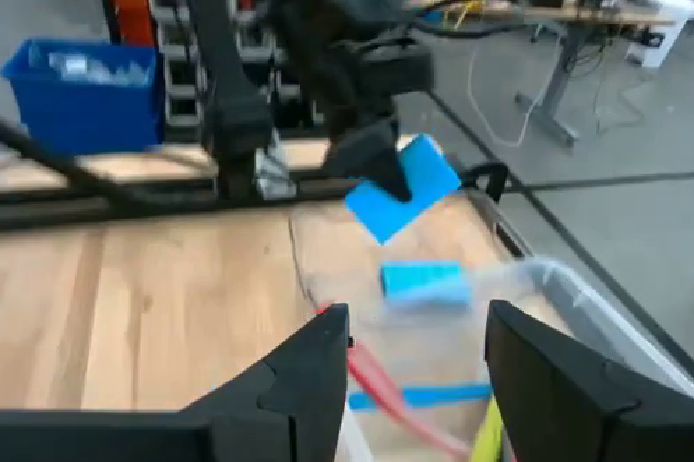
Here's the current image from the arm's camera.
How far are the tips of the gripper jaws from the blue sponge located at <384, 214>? 13 inches
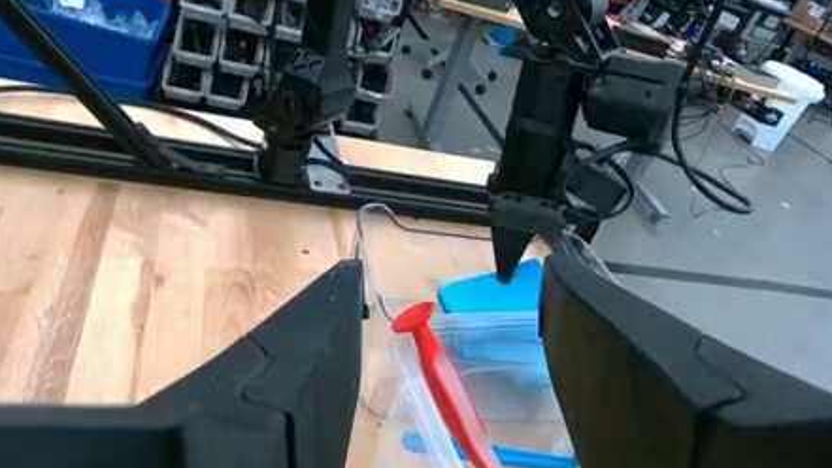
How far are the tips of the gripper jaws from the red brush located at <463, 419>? 11 inches
